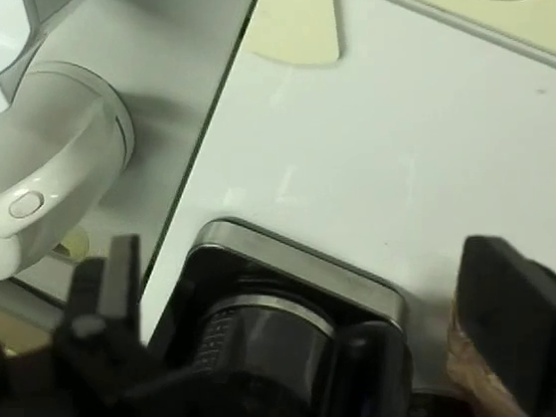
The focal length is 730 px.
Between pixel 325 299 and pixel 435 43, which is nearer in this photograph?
pixel 435 43

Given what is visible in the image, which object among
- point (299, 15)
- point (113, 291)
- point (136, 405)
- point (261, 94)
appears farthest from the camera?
point (261, 94)

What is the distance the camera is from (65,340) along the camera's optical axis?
116 millimetres

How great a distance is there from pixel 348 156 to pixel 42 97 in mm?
328

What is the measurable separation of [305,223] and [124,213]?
0.302 m

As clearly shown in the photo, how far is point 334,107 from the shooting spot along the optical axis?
58.6cm

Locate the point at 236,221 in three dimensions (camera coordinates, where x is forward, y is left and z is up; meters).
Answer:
(0.671, 0.039, -0.012)

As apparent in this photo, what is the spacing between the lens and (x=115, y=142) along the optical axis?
0.734 metres

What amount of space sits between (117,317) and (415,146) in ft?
1.603

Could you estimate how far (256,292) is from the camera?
63.3 centimetres

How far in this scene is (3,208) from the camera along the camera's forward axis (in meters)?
0.614

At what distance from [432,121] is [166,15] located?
0.297m

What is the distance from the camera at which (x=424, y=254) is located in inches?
25.30

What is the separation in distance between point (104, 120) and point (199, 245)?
181mm

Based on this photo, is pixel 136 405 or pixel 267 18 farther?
pixel 267 18

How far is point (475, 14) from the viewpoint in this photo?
0.530 meters

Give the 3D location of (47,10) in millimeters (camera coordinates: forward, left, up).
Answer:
(493, 162, 140)

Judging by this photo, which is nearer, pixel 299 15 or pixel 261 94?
pixel 299 15

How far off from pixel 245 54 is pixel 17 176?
0.237 m

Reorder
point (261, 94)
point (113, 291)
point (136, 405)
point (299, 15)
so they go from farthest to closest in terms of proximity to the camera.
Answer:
point (261, 94) → point (299, 15) → point (113, 291) → point (136, 405)

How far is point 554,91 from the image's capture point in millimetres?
544

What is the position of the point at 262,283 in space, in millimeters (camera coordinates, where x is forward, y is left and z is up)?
(639, 15, -65)

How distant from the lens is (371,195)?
0.624 metres
